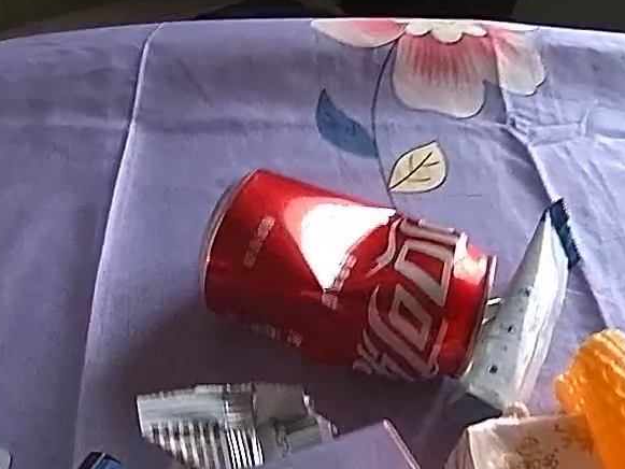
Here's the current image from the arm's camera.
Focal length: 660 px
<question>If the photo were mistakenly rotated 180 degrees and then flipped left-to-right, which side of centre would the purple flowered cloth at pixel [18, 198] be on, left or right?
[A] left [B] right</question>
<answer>A</answer>
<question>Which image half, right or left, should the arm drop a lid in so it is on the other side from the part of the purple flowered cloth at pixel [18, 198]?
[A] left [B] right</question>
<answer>B</answer>
